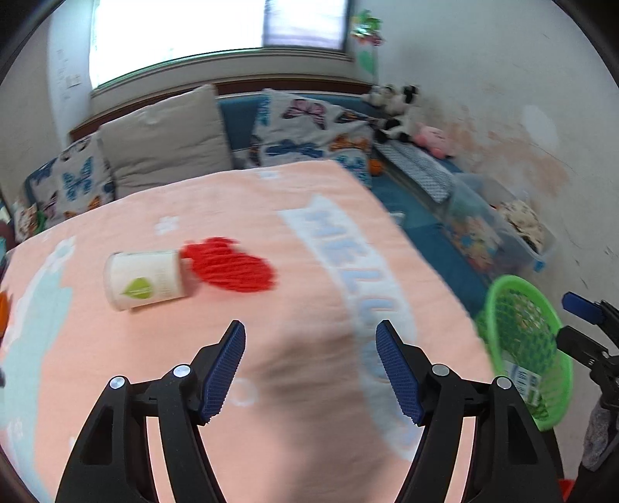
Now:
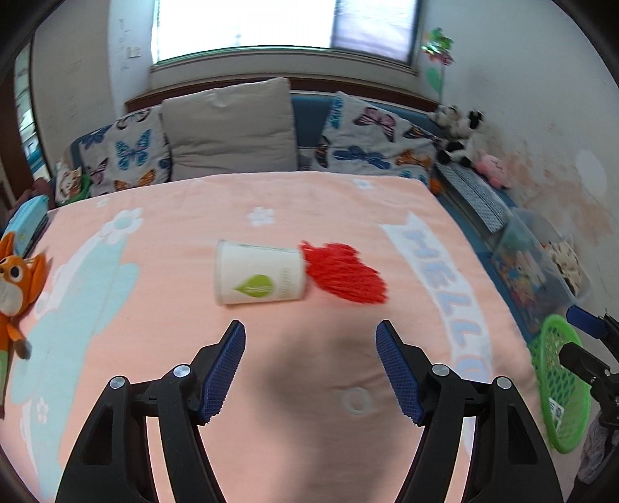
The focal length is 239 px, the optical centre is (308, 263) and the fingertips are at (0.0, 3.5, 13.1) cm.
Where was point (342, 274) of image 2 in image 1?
[213, 266]
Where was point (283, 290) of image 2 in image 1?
[162, 289]
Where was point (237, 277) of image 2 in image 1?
[122, 283]
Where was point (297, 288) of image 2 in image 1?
[175, 286]
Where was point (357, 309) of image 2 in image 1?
[242, 299]
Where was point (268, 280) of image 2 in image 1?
[146, 282]
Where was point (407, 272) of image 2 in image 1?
[303, 254]
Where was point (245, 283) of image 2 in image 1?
[128, 287]
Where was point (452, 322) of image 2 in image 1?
[359, 301]
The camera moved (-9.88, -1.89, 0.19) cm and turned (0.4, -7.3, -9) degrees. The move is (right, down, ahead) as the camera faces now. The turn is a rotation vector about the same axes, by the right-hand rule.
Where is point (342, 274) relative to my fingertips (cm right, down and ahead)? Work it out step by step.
Match in image 1: (213, 266)
Lens distortion: small
With the camera's turn undone = (213, 266) rotated by (-0.4, 7.3, 9) degrees = (247, 256)
Parallax in x = 247 − 342 = -95 px
Pixels from centre = 247 − 308 = -61 px
Depth = (focal length × move right − pixels from centre × move ahead) ÷ parallax = (239 × (-9.88) − (-61) × 0.19) ÷ (-95) = (-2361.32 − (-11.59)) ÷ (-95) = -2349.73 ÷ (-95) = 24.7 cm
Right of the camera = (x − centre x) × depth ÷ focal length = (342 − 308) × 24.7 ÷ 239 = 3.5 cm
Down from the camera = (y − centre y) × depth ÷ focal length = (274 − 263) × 24.7 ÷ 239 = 1.1 cm
Offset = (right, down, depth) − fingertips = (3.5, 1.1, 24.7) − (0.0, 3.5, 13.1) = (3.5, -2.4, 11.6) cm
If I closed now, would that point be between the fingertips? no
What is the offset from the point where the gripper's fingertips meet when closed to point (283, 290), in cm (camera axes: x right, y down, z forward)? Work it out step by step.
Match in image 1: (162, 289)
Lens distortion: too large to triangulate
Depth by eye ≈ 22.6 cm
Right of the camera = (x − centre x) × depth ÷ focal length = (283 − 308) × 22.6 ÷ 239 = -2.4 cm
Down from the camera = (y − centre y) × depth ÷ focal length = (290 − 263) × 22.6 ÷ 239 = 2.6 cm
Offset = (right, down, depth) − fingertips = (-2.4, 2.6, 22.6) − (0.0, 3.5, 13.1) = (-2.4, -0.9, 9.5) cm
If I closed now, would that point be between the fingertips? no
